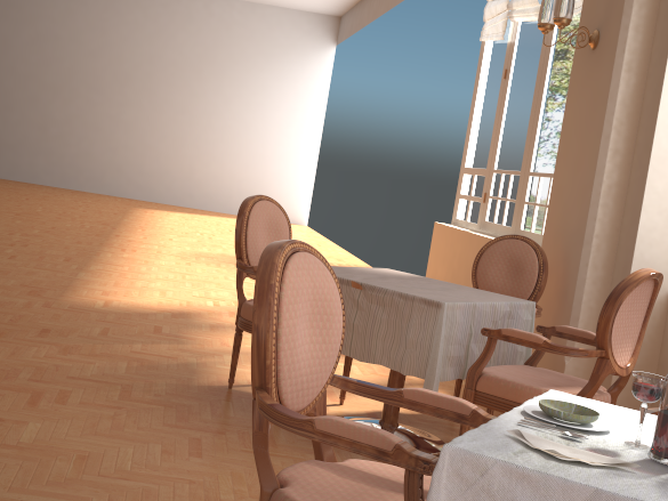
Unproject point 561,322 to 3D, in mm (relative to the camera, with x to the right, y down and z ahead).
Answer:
(1096, 345, 5079)

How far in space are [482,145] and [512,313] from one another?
4.39m

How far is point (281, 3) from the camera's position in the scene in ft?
60.4

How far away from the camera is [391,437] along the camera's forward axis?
1.96 m

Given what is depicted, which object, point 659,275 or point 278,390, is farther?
point 659,275

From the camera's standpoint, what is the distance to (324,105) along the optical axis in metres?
19.1

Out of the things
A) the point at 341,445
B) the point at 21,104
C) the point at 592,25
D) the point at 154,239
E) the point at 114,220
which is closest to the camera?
the point at 341,445

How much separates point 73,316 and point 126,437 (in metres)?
2.35

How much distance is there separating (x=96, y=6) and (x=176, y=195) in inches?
151

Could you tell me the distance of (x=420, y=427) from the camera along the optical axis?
4.77 meters

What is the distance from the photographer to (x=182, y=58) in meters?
18.6

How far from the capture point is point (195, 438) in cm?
391

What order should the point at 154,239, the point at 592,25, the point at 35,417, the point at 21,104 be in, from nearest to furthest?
the point at 35,417 → the point at 592,25 → the point at 154,239 → the point at 21,104

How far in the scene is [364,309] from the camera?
13.4ft

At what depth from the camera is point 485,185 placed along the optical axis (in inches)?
326

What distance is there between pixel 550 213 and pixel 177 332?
7.42 ft

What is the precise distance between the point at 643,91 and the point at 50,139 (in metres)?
15.1

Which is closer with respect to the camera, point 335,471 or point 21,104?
point 335,471

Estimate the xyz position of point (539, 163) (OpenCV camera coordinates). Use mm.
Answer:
(1417, -606, 7168)

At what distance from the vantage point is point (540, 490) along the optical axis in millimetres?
1675

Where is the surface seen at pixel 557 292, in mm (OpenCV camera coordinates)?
(1102, 205, 5173)

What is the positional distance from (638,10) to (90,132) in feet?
49.0

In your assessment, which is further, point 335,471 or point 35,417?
point 35,417
